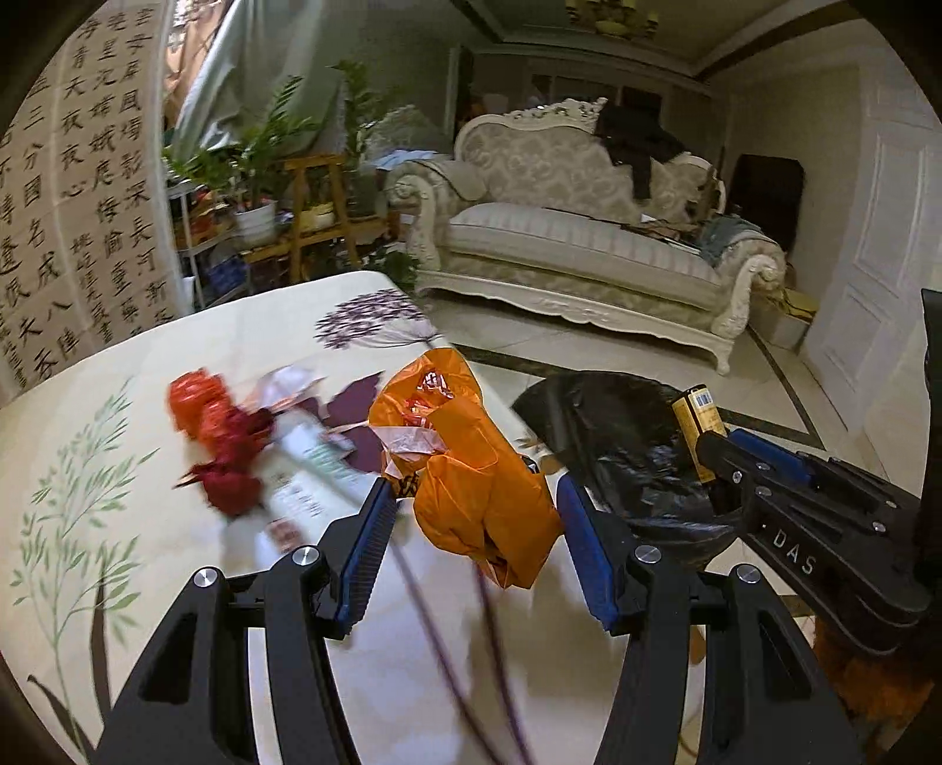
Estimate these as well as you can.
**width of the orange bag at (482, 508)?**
Close to 35 mm.

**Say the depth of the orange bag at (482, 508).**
100 mm, roughly.

